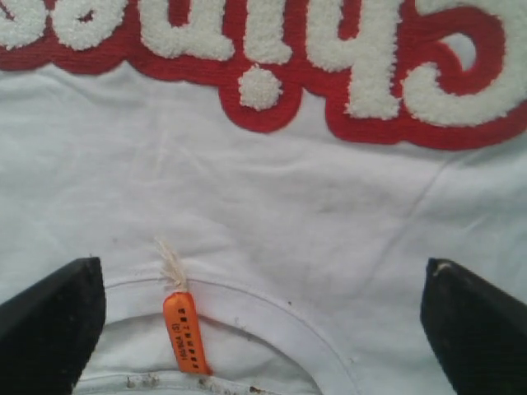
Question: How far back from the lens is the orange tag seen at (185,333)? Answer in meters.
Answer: Roughly 0.192 m.

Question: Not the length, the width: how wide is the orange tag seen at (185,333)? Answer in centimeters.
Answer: Just about 1.4 cm.

